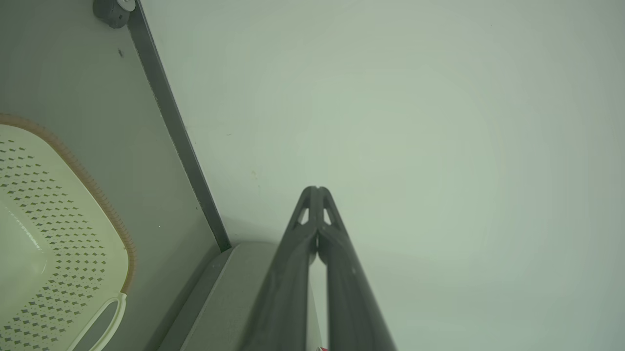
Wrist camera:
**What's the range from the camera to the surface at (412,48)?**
49.2 cm

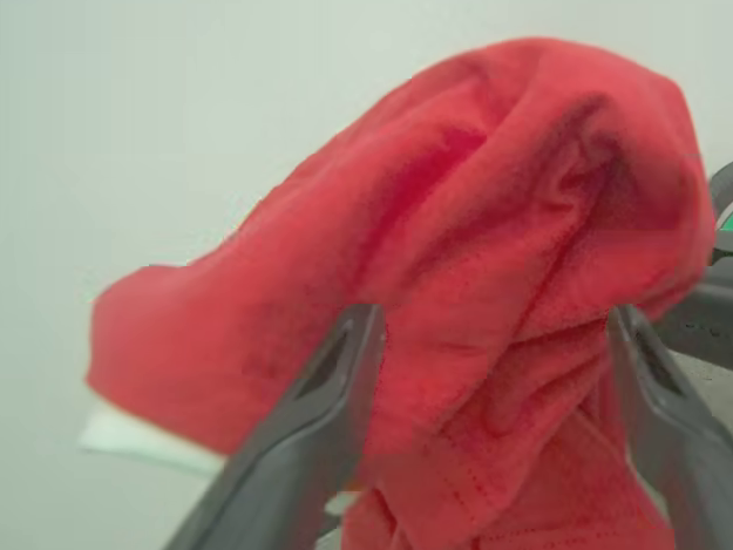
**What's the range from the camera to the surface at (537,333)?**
12.3 cm

